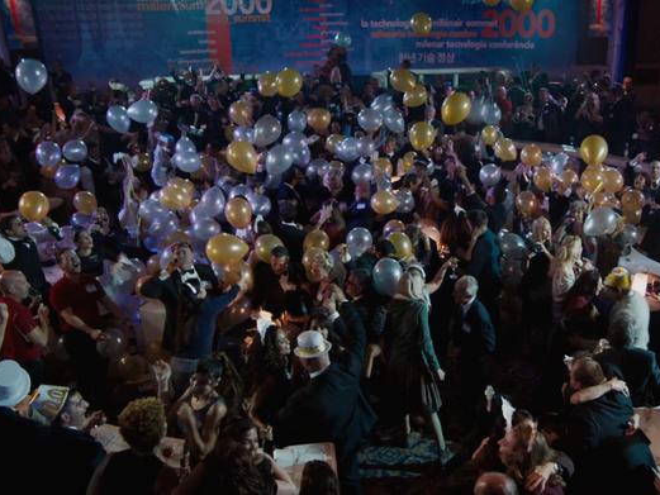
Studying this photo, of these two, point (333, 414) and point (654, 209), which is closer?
point (333, 414)

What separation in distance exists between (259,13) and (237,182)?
995 centimetres

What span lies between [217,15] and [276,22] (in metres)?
1.33

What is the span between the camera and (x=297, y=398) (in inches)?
128

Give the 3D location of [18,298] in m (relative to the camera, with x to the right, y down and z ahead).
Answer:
(-1.79, 0.30, 4.11)

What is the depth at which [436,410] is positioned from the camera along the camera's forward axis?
4128mm

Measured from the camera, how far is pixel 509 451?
2509 millimetres

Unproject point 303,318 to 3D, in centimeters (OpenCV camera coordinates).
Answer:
(-17, 47, 441)

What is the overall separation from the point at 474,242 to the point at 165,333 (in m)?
2.24

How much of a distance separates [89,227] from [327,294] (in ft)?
8.99

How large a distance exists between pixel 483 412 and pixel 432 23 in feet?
45.4

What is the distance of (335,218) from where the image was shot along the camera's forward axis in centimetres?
543

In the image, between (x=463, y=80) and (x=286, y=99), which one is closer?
(x=286, y=99)

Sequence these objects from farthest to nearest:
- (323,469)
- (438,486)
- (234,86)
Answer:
(234,86)
(438,486)
(323,469)

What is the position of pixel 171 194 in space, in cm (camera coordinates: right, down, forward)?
(-137, -47, 600)

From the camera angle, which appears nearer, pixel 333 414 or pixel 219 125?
pixel 333 414

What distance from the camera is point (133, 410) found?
2.55m

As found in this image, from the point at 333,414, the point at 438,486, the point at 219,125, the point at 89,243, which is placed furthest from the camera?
the point at 219,125

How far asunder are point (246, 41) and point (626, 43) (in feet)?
28.4

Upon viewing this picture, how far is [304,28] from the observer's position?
15.7 meters

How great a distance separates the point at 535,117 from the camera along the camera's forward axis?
1129cm

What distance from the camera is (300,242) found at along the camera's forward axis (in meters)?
5.51

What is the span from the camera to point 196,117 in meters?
10.3
